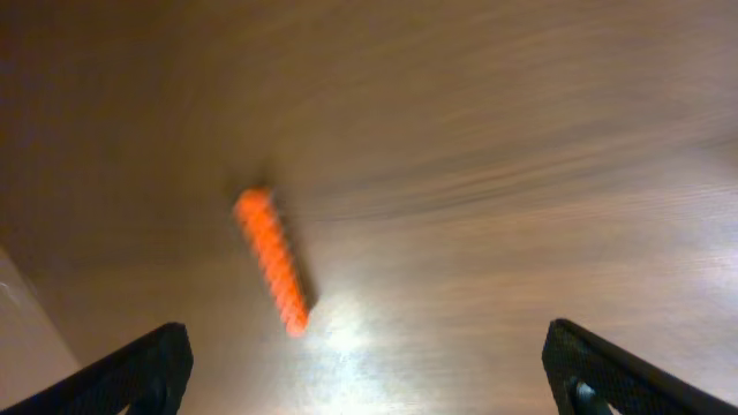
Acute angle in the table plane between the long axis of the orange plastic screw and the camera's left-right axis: 75°
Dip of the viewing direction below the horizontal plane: 65°
